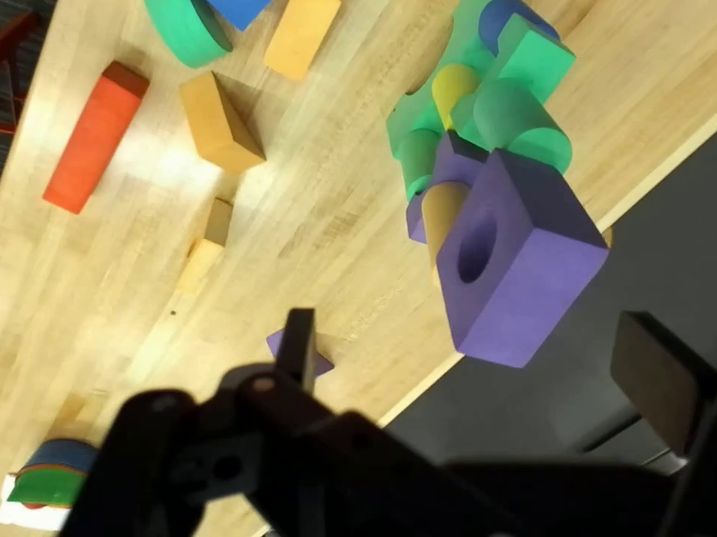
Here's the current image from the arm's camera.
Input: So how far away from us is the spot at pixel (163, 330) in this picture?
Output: 27.8 inches
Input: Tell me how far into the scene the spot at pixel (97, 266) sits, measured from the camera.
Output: 25.2 inches
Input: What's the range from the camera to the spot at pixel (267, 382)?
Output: 4.4 inches
